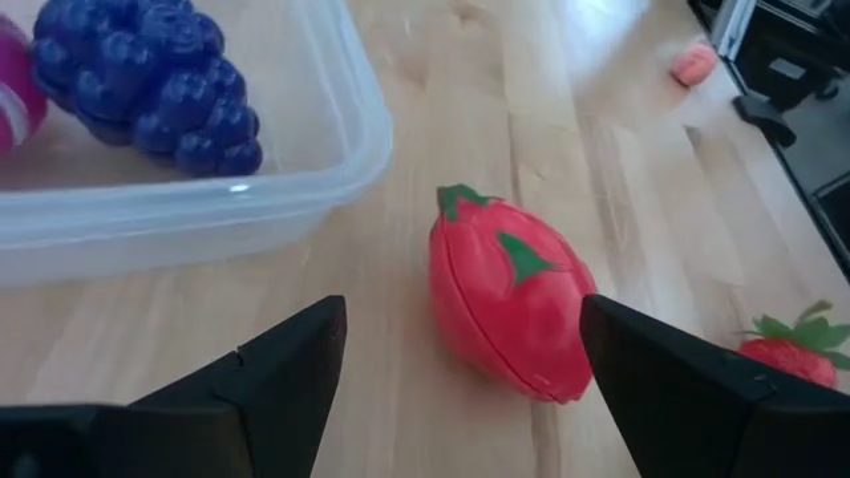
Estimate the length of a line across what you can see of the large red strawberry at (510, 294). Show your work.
Physical size ≈ 5.2 cm
Endpoints: (507, 382), (515, 206)
Apparent size = √((515 − 507)² + (382 − 206)²) = 176 px
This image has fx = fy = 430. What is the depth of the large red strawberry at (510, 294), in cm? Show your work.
Depth = focal length × physical size ÷ apparent size = 430 × 5.2 ÷ 176 = 12.7 cm
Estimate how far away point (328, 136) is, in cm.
18.2
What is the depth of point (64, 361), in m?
0.111
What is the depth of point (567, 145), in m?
0.239
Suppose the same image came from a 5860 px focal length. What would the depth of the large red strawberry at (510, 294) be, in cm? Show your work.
Depth = focal length × physical size ÷ apparent size = 5860 × 5.2 ÷ 176 = 173.1 cm
